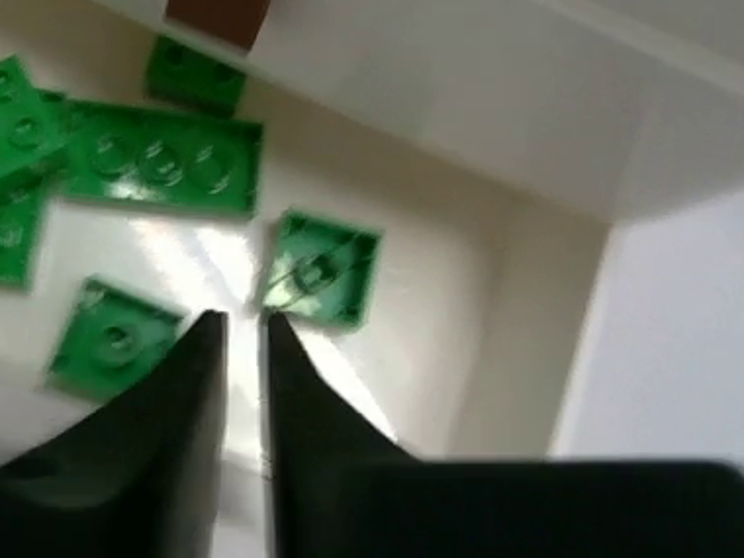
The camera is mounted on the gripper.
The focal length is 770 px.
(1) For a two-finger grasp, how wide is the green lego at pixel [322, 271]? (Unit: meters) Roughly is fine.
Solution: 0.03 meters
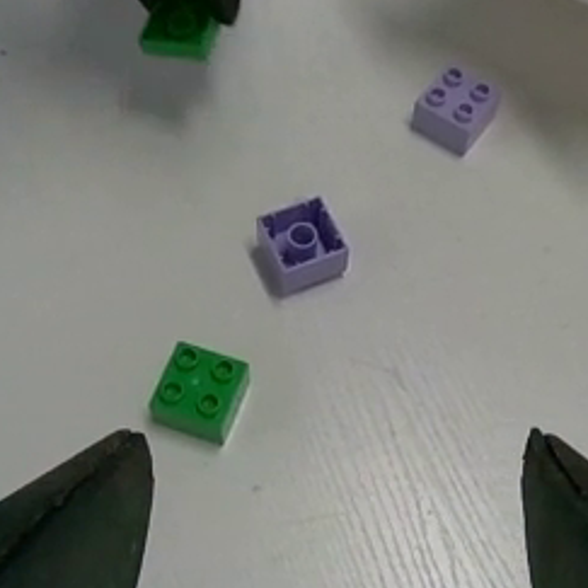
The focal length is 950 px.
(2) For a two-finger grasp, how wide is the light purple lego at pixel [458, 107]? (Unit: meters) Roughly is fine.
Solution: 0.03 meters
